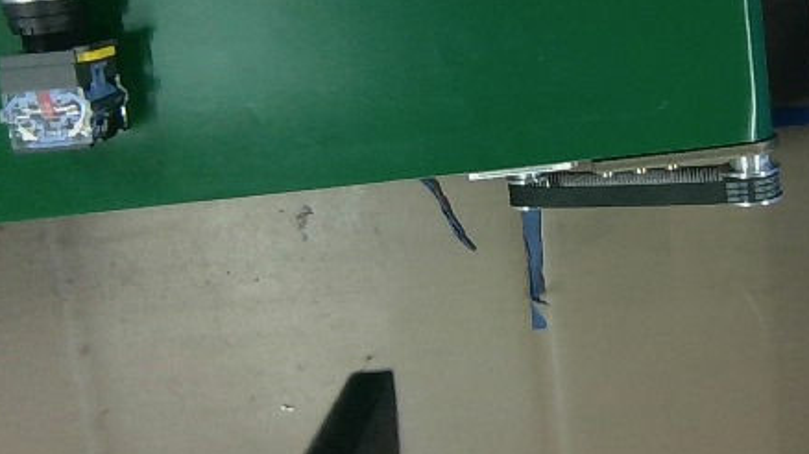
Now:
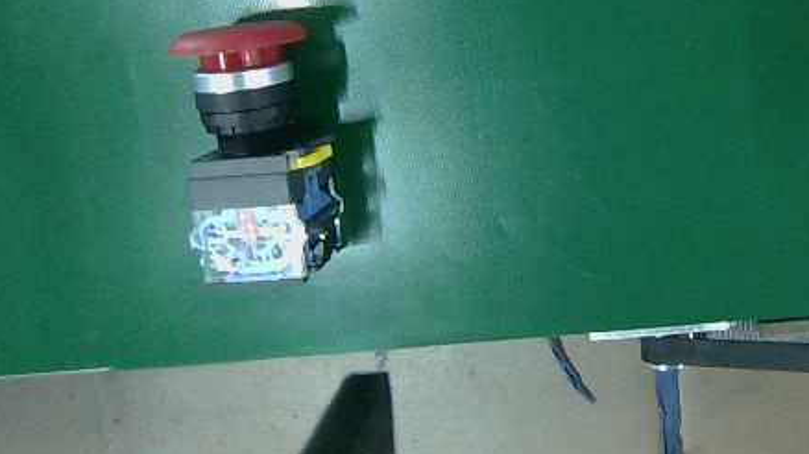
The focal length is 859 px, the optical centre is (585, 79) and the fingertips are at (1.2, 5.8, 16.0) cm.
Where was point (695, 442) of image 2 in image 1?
[554, 278]
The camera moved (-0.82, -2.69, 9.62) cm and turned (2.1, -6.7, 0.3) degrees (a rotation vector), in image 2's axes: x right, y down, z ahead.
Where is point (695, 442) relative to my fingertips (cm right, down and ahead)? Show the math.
In image 1: (554, 278)
Lens distortion: small
Corrected for the turn = (554, 278) rotated by (-2.1, 6.7, -0.3) degrees = (656, 312)
Disparity in y = 312 − 442 = -130 px
Pixels from centre = 312 − 79 = 233 px
Depth = (focal length × move down − pixels from centre × move ahead) ÷ disparity = (859 × (-2.69) − 233 × 9.62) ÷ (-130) = (-2310.71 − 2241.46) ÷ (-130) = -4552.17 ÷ (-130) = 35.0 cm
Right of the camera = (x − centre x) × depth ÷ focal length = (695 − 585) × 35.0 ÷ 859 = 4.5 cm
Down from the camera = (y − centre y) × depth ÷ focal length = (442 − 79) × 35.0 ÷ 859 = 14.8 cm
Offset = (right, down, depth) − fingertips = (4.5, 14.8, 35.0) − (1.2, 5.8, 16.0) = (3.3, 9.0, 19.0) cm
Would the fingertips close on that exact spot? no
